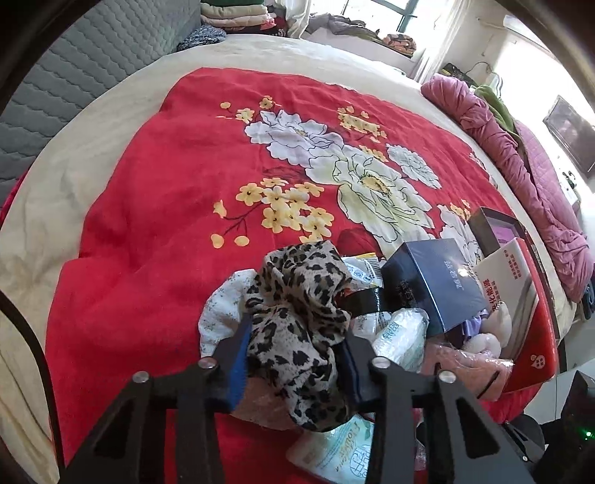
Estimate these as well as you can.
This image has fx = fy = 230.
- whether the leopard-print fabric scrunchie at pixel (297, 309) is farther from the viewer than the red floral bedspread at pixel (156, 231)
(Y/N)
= N
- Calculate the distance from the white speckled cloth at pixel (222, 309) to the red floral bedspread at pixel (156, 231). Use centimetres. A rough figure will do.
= 10
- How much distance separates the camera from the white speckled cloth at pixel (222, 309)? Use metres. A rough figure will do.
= 0.13
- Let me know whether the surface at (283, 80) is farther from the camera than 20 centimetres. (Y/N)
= Y
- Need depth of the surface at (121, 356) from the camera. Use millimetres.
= 111
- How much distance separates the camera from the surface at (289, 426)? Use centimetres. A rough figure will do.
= 12
